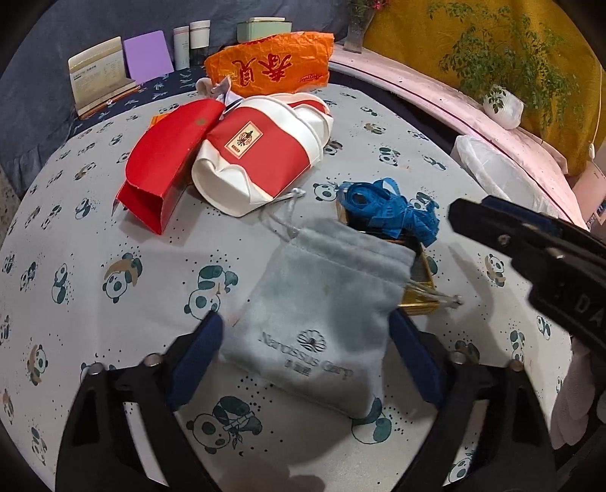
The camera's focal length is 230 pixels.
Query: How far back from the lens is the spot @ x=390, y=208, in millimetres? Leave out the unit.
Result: 129
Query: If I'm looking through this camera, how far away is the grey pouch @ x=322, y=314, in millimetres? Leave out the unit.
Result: 115
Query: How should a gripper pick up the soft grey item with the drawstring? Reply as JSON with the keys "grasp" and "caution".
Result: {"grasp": "pinch the gathered fabric near the drawstring end", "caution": "close gently and lift slowly, as the cloth can fold and the loose cords may snag"}
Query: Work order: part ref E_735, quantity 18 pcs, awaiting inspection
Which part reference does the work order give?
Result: E_735
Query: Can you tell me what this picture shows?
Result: A dark gripper reaches over a table with a panda-patterned cloth, holding a grey drawstring pouch, red and white packaging, a bundle of blue ribbon, an orange bag and other small items.
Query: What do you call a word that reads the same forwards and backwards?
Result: A palindrome
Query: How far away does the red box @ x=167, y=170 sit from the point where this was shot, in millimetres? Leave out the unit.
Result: 109
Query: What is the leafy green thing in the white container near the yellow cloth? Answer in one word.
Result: Plant
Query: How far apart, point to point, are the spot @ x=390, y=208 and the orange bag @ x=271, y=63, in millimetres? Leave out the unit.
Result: 193
